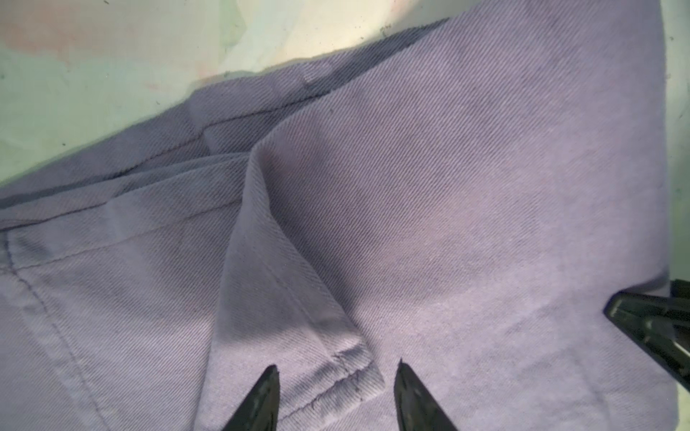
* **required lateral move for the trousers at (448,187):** Right
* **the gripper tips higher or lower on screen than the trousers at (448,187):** Lower
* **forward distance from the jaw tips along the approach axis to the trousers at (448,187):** 4.1 cm
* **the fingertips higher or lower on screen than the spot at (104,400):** Higher
